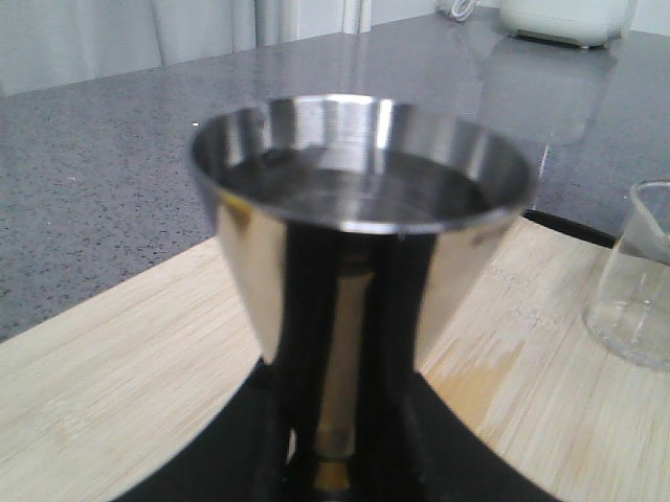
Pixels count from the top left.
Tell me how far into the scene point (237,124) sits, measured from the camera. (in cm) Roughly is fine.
Somewhere near 8 cm.

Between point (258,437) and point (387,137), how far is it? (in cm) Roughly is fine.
Somewhere around 5 cm.

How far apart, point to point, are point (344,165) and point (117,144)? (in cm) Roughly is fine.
I get 35 cm.

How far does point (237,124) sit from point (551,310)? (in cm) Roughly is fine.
I get 19 cm.

